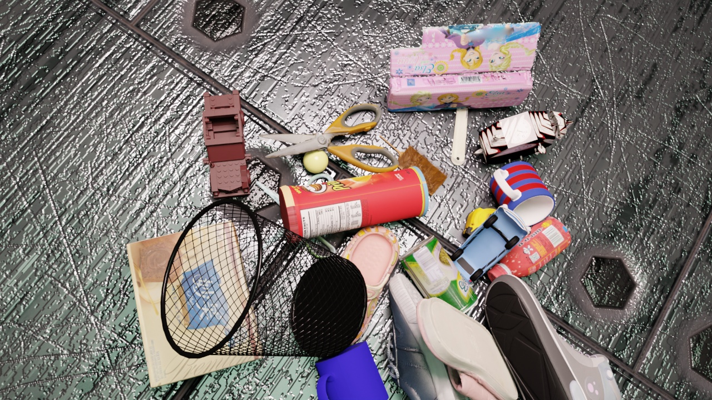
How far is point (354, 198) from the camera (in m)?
0.73
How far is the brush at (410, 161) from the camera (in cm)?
84.5
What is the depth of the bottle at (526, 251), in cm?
80.7
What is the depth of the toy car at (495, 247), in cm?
77.0
